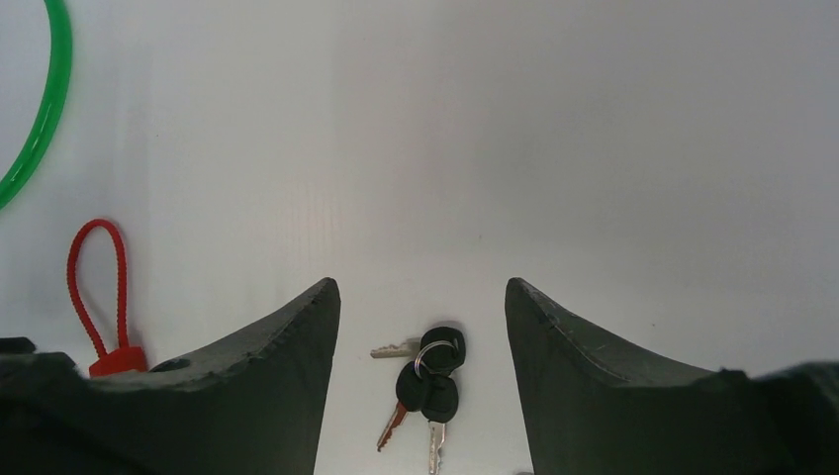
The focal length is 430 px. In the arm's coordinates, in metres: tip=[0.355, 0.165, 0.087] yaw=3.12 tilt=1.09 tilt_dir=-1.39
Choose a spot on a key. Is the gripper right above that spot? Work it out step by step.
Key: pixel (444, 358)
Spot straight below the gripper: (476, 295)
Gap right in the picture ≈ -0.016 m
Gap up in the picture ≈ -0.031 m
Picture right, in the arm's axes = (cos(yaw), sin(yaw)) = (cos(3.12), sin(3.12)) = (-1.000, 0.022)
Picture up, in the arm's axes = (-sin(yaw), cos(yaw)) = (-0.022, -1.000)
Move = gap right · picture right + gap up · picture up = -0.016 · (-1.000, 0.022) + (-0.031) · (-0.022, -1.000) = (0.017, 0.031) m
Target = tip + move = (0.355, 0.165) + (0.017, 0.031) = (0.372, 0.196) m
Length of the move = √(0.017² + 0.031²) = 0.035 m
Lined up (within 0.02 m)? 0.035 ≥ 0.02, so no
